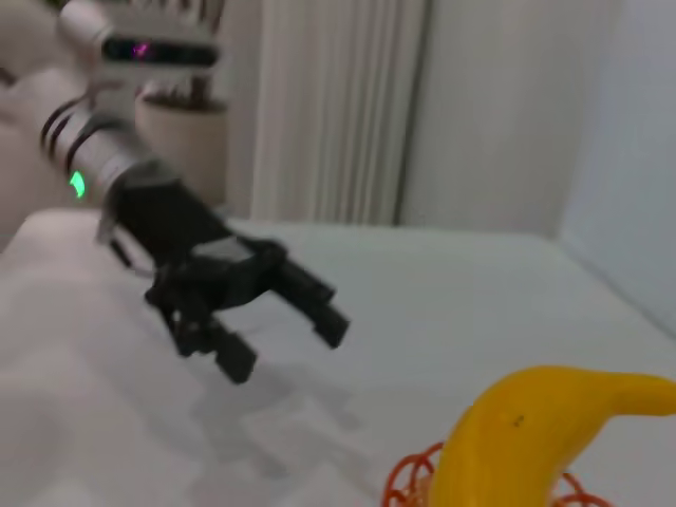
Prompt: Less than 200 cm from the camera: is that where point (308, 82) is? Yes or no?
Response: yes

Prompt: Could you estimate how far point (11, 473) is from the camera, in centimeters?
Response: roughly 34.8 cm

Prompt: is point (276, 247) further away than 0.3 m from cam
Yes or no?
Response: yes

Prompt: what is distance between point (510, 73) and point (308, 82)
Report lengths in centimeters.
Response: roughly 58.7 cm

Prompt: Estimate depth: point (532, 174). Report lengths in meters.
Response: roughly 0.988 m

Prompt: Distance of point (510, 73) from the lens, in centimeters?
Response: roughly 106.7 cm

